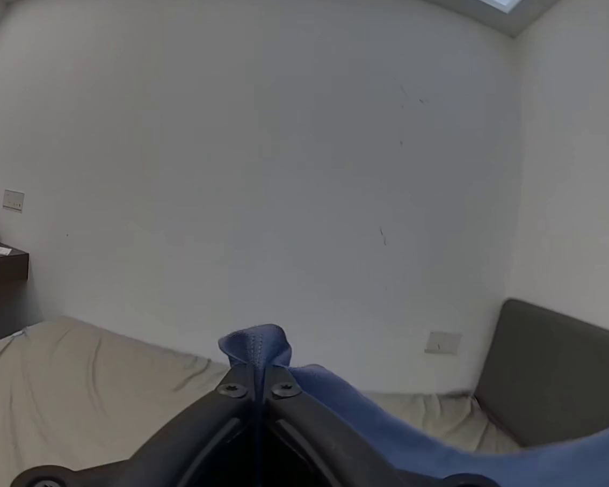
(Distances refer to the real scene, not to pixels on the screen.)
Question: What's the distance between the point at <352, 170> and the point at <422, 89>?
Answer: Looks like 51.4 cm.

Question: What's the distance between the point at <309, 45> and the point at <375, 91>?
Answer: Looks like 34.9 cm.

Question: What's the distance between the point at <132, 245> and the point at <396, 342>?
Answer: Looks like 118.5 cm.

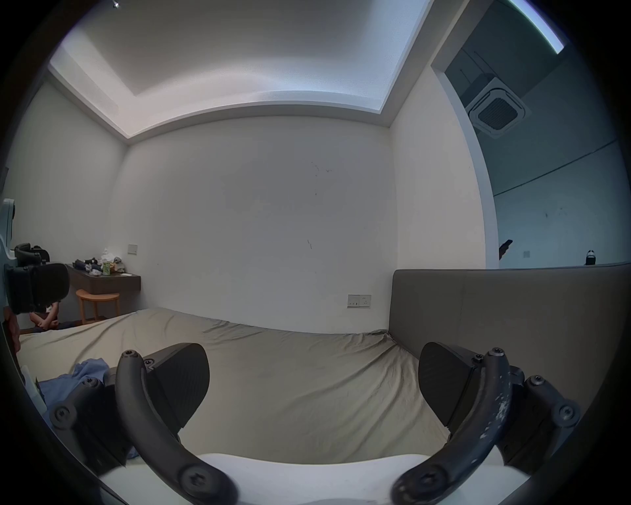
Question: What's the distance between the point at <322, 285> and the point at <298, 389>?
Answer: Looks like 80.1 cm.

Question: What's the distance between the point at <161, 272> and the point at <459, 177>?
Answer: Looks like 224.3 cm.

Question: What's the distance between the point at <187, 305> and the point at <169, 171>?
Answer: Looks like 131.6 cm.

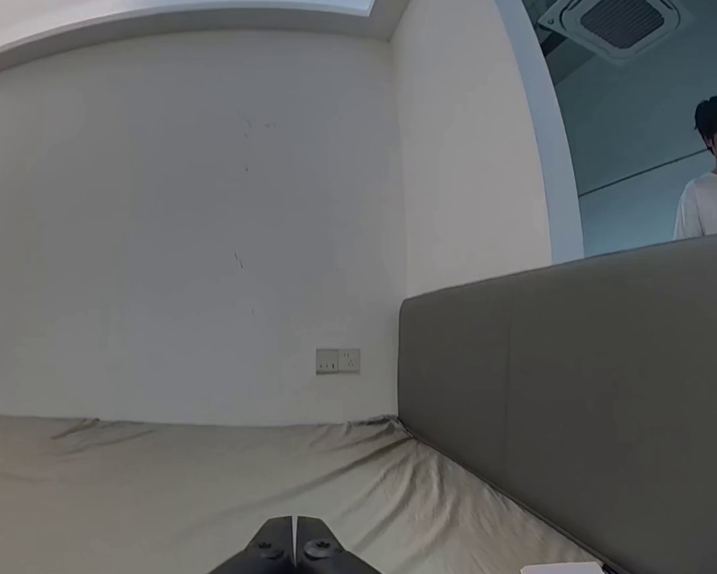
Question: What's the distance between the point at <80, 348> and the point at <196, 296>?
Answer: Looks like 54.4 cm.

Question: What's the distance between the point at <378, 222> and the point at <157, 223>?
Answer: Looks like 90.4 cm.

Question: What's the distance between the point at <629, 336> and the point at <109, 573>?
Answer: Looks like 87.1 cm.

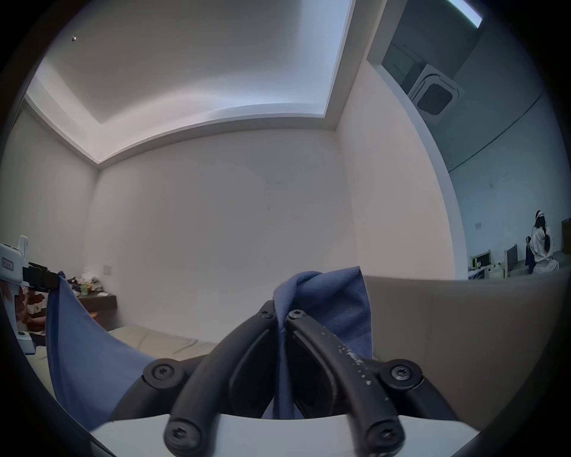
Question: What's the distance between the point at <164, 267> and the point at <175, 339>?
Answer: Looks like 59.8 cm.

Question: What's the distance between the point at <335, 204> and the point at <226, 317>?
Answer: Looks like 121.3 cm.

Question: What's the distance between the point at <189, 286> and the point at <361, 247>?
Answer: Looks like 134.2 cm.

